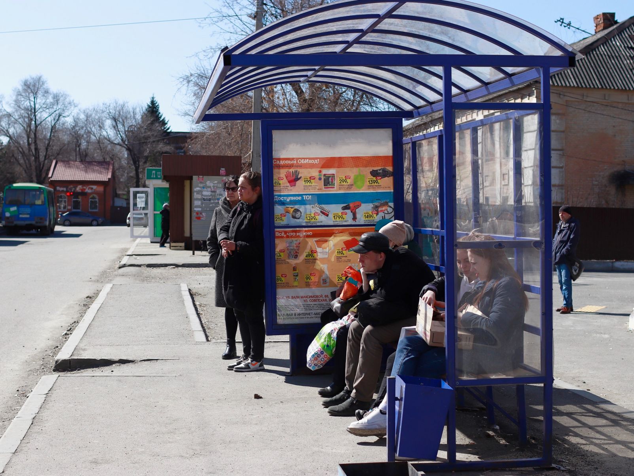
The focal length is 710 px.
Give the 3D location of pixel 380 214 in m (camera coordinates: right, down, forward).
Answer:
(0.60, -0.22, 6.62)

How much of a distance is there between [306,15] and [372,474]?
3.05m

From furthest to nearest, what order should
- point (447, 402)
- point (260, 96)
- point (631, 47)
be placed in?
point (631, 47) → point (260, 96) → point (447, 402)

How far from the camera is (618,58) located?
91.8ft

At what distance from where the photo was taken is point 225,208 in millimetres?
7404

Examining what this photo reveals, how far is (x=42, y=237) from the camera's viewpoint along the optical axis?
36.7m

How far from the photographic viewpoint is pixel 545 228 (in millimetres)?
4341

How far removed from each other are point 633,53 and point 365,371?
2751cm

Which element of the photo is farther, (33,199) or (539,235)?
(33,199)

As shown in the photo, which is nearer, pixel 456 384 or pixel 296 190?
pixel 456 384

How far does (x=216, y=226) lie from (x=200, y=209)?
16.0m

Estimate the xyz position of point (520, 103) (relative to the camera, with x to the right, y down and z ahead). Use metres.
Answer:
(1.27, -0.84, 4.42)

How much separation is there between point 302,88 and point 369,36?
19914 mm

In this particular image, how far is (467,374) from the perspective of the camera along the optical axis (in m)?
4.35

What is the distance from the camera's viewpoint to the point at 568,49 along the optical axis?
4462mm

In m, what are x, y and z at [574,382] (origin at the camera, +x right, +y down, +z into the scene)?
(2.43, 1.37, 6.67)

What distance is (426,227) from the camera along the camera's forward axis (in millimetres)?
6490

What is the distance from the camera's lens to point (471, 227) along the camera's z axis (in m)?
4.81

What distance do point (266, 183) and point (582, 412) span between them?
10.7 ft

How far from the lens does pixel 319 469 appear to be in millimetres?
4230

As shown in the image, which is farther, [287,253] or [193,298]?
[193,298]

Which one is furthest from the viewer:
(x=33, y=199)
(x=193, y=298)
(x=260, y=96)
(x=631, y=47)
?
(x=33, y=199)

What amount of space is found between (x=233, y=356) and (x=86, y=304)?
221 inches
